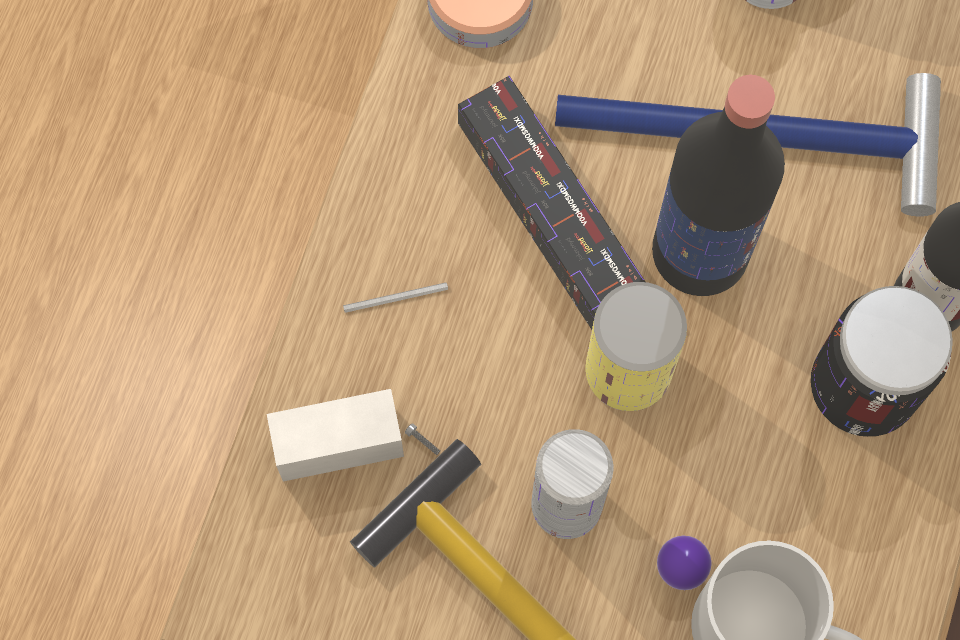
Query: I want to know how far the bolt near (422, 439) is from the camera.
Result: Seen from the camera, the bolt near (422, 439) lies at a depth of 152 cm.
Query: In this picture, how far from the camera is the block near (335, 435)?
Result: Seen from the camera, the block near (335, 435) lies at a depth of 148 cm.
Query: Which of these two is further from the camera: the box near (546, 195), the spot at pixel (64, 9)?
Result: Comparing the box near (546, 195) with the spot at pixel (64, 9), the object at greater depth is the spot at pixel (64, 9).
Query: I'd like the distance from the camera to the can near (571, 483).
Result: The estimated depth of the can near (571, 483) from the camera is 138 cm.
